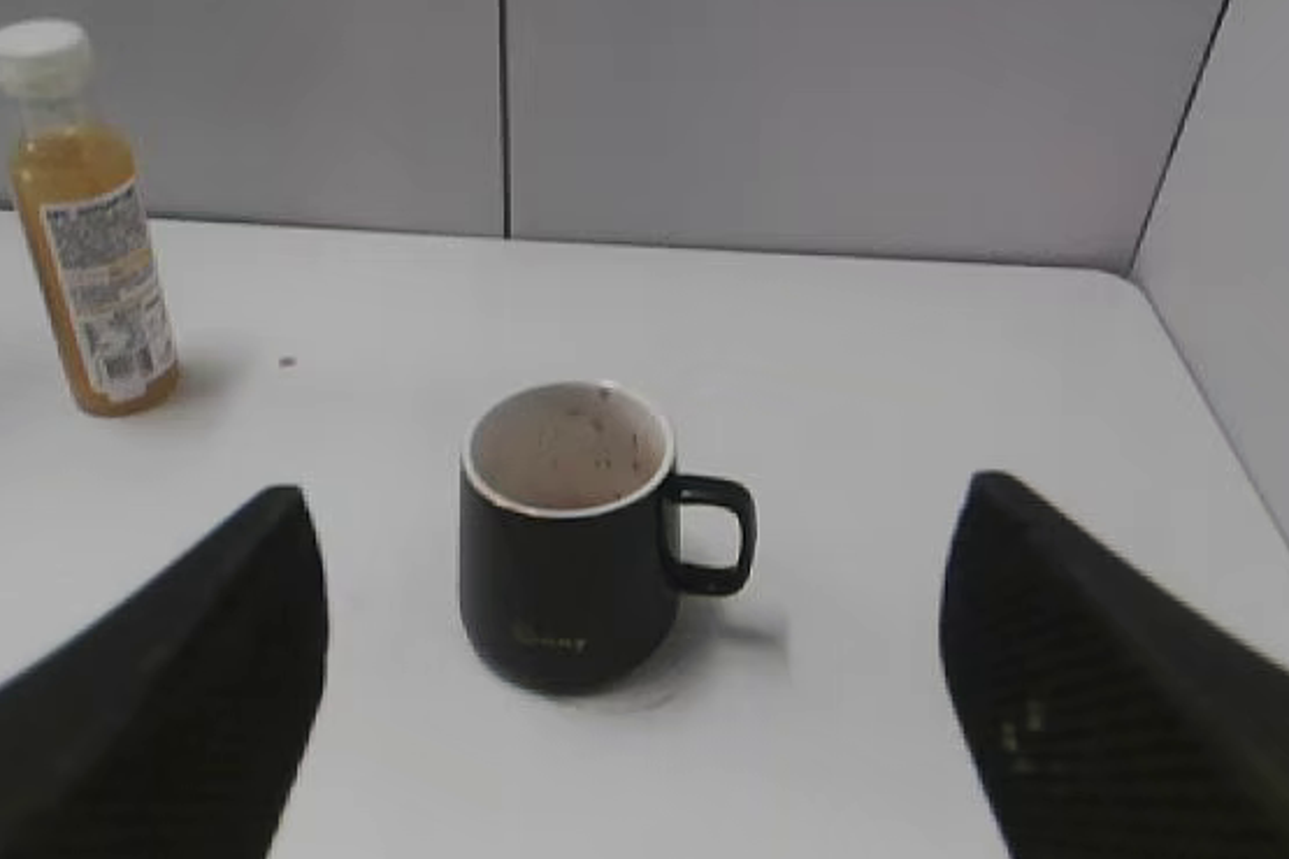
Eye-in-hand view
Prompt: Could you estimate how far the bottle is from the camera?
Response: About 49.9 cm

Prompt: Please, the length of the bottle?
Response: About 18.4 cm

